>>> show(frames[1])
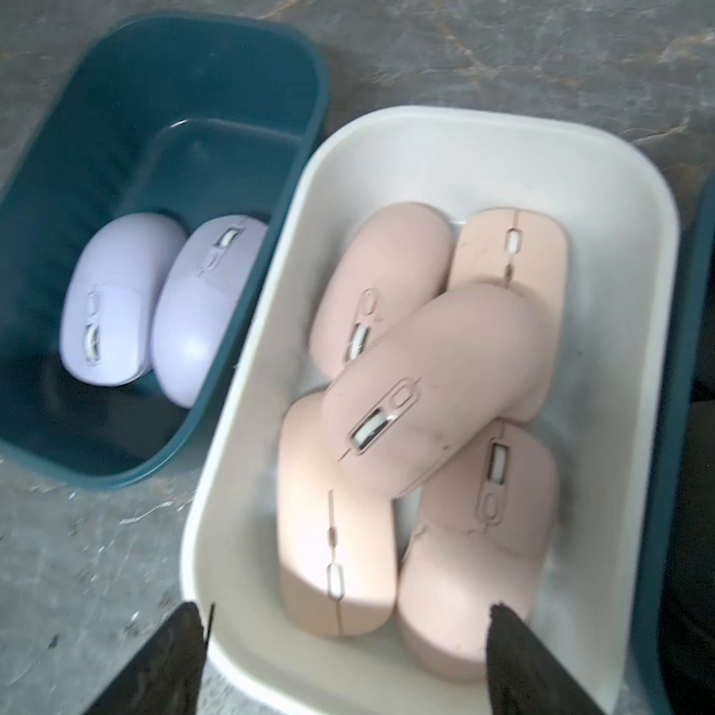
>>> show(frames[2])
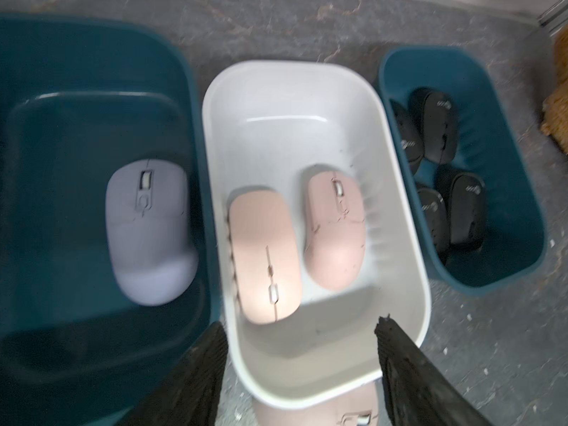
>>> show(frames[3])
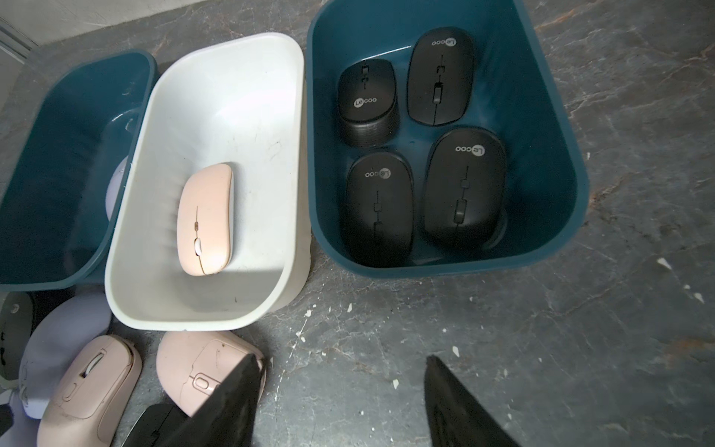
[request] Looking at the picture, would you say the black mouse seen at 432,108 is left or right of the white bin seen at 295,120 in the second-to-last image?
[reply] right
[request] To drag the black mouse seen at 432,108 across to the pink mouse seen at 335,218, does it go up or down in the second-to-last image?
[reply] down
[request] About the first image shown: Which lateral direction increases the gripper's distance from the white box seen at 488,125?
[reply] left
